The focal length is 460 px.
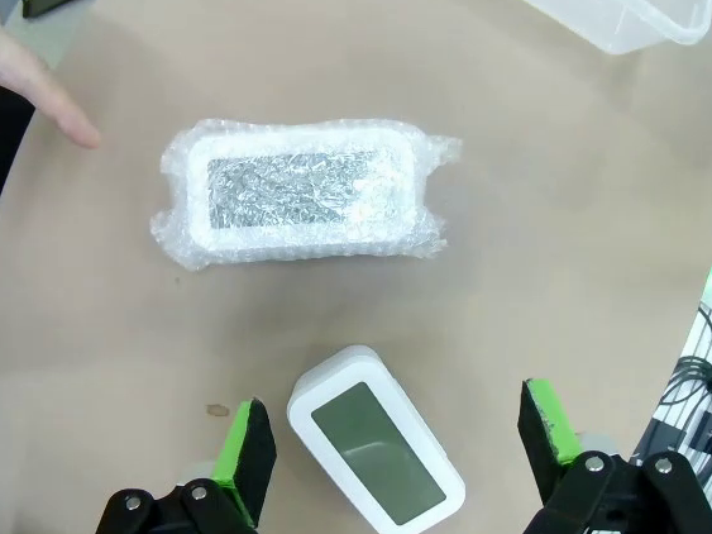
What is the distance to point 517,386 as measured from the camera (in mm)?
333

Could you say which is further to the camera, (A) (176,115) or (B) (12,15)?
(B) (12,15)

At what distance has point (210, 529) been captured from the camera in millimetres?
83

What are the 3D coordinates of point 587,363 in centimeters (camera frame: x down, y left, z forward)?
(7.9, -19.0, 33.8)

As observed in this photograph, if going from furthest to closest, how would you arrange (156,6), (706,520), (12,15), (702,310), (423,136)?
1. (12,15)
2. (702,310)
3. (156,6)
4. (423,136)
5. (706,520)

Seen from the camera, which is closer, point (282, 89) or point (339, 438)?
point (339, 438)

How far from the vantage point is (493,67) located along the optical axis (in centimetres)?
31.8

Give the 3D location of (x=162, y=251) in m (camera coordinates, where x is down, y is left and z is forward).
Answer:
(-0.011, 0.138, 0.306)

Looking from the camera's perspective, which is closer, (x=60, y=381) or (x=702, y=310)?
(x=60, y=381)

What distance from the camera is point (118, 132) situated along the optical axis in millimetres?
298

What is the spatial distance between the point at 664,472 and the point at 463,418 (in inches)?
10.21

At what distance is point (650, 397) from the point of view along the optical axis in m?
0.346

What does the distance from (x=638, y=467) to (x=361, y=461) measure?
0.217 m

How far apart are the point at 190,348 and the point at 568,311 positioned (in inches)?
11.36

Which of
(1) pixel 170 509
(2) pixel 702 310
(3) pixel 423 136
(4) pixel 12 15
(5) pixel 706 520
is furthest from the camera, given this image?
(4) pixel 12 15

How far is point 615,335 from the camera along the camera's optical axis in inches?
13.33

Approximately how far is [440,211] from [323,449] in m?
0.182

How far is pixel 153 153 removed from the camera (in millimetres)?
301

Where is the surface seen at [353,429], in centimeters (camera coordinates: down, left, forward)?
(10.3, 0.2, 27.7)

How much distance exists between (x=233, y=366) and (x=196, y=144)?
155 millimetres

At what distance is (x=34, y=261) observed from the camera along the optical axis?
11.67 inches

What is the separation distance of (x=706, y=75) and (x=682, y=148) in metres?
0.101

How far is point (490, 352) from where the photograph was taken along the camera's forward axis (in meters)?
0.329
